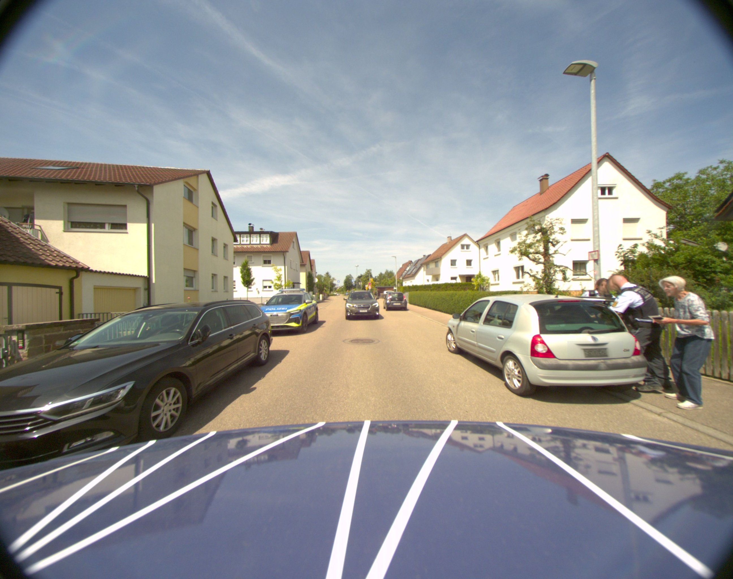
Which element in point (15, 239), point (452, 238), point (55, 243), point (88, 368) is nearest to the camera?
point (88, 368)

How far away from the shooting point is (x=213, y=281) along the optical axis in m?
19.6

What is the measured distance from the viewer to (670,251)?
9.93 metres

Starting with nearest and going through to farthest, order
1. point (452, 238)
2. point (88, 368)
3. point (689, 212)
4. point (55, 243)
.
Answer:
point (88, 368) < point (55, 243) < point (689, 212) < point (452, 238)

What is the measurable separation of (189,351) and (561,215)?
22.7 metres

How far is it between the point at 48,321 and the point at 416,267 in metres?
54.4

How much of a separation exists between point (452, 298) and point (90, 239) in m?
17.9

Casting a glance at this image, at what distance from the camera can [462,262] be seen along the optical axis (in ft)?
134

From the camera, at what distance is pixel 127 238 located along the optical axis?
12033 mm

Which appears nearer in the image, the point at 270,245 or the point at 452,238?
the point at 270,245

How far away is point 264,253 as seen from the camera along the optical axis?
99.4 ft

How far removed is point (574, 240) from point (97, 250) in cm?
2780

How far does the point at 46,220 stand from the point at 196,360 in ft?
49.4

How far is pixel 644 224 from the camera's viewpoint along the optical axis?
1835 cm

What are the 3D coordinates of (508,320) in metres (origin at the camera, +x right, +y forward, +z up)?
(2.18, 4.02, -0.43)

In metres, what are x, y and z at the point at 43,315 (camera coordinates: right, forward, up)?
(-9.89, 7.85, -0.70)

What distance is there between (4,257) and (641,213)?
105 ft

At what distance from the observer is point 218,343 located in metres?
4.09

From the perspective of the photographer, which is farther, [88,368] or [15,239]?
[15,239]

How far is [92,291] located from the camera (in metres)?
9.57

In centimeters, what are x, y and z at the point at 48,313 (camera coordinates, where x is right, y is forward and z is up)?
(-990, 797, -67)

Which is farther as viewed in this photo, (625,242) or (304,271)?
(304,271)

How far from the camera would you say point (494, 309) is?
448cm
